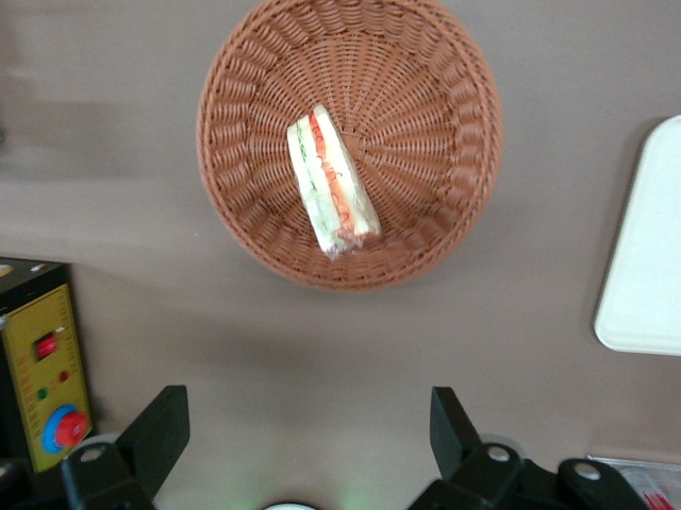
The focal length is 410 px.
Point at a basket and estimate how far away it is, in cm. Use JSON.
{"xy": [448, 106], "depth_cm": 42.0}
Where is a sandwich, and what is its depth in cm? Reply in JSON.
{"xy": [331, 181], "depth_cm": 37.5}
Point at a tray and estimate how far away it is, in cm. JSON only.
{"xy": [650, 255], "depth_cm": 45.6}
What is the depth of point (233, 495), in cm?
62.4
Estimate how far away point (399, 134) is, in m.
0.428
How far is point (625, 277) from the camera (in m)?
0.467
